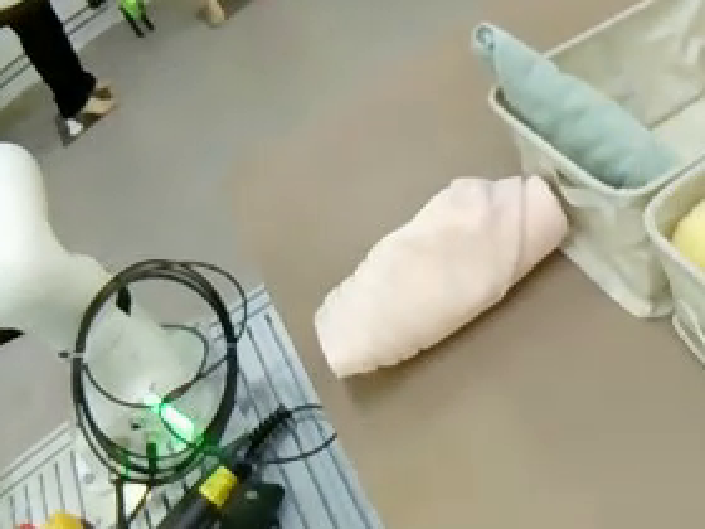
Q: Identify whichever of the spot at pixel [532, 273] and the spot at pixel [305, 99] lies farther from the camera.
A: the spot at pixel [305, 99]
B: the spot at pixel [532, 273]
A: A
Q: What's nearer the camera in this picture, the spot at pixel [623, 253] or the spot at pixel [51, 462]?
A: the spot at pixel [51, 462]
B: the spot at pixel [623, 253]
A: B
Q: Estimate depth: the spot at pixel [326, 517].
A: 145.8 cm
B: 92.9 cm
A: B
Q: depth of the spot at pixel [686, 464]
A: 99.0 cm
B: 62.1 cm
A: B
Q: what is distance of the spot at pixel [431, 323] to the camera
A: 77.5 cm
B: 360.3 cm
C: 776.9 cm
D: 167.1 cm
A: A
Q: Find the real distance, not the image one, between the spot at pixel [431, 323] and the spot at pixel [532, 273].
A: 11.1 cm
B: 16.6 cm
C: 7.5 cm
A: A
